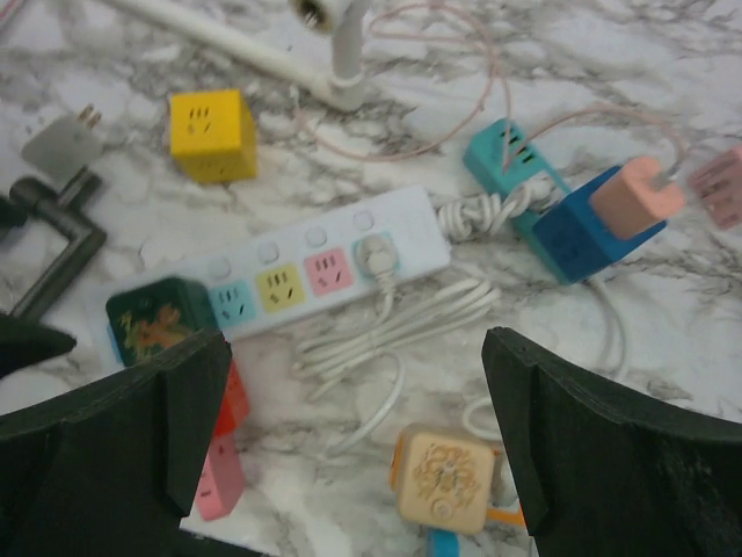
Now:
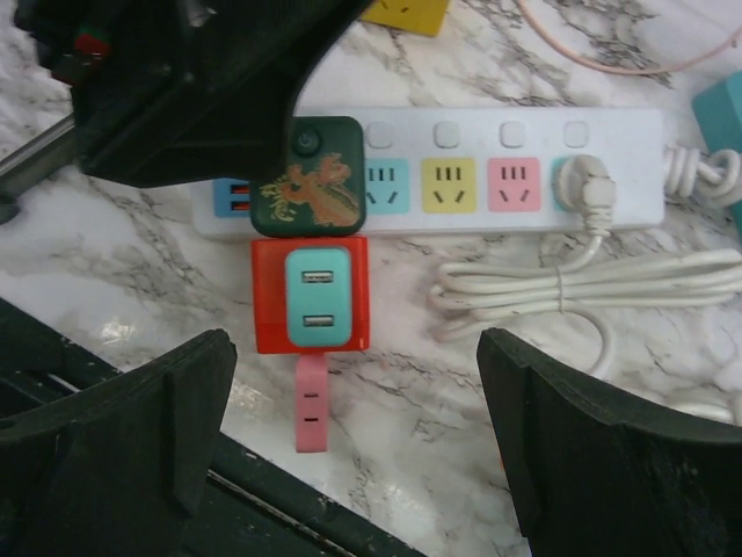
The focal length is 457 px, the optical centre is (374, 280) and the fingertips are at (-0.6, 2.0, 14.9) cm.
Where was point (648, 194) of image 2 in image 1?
[433, 245]
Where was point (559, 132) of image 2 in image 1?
[350, 223]
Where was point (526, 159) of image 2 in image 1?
[332, 250]
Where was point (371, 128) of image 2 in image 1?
[211, 264]
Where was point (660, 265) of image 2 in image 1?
[422, 305]
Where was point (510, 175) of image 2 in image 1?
[323, 266]
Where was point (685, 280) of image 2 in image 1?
[440, 311]
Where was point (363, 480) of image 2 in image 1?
[285, 530]
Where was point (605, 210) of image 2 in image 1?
[387, 273]
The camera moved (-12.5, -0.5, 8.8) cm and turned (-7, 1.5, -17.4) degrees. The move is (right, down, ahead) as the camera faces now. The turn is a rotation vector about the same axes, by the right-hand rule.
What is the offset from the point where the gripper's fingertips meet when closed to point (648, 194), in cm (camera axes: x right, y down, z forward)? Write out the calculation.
Same point in image 1: (433, 245)
Lens distortion: small
Corrected for the turn = (433, 245) rotated by (7, -1.5, 17.4) degrees = (438, 207)
Disparity in x = 438 − 648 = -210 px
Pixels from centre = 438 − 374 = 64 px
Depth = (focal length × move right − pixels from centre × move ahead) ÷ disparity = (457 × (-12.5) − 64 × 8.8) ÷ (-210) = (-5712.5 − 563.2) ÷ (-210) = -6275.7 ÷ (-210) = 29.9 cm
Right of the camera ≈ 18.2 cm
Down from the camera ≈ -5.7 cm
Offset = (right, down, depth) − fingertips = (18.2, -5.7, 29.9) − (-0.6, 2.0, 14.9) = (18.8, -7.7, 15.0) cm
Would the fingertips close on that exact spot? no
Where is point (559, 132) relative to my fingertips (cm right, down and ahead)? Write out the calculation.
Same point in image 1: (350, 223)
Lens distortion: small
Corrected for the turn = (350, 223) rotated by (7, -1.5, 17.4) degrees = (365, 159)
Disparity in x = 365 − 559 = -194 px
Pixels from centre = 365 − 374 = -9 px
Depth = (focal length × move right − pixels from centre × move ahead) ÷ disparity = (457 × (-12.5) − (-9) × 8.8) ÷ (-194) = (-5712.5 − (-79.2)) ÷ (-194) = -5633.3 ÷ (-194) = 29.0 cm
Right of the camera ≈ 11.9 cm
Down from the camera ≈ -9.5 cm
Offset = (right, down, depth) − fingertips = (11.9, -9.5, 29.0) − (-0.6, 2.0, 14.9) = (12.5, -11.5, 14.1) cm
Would the fingertips close on that exact spot? no
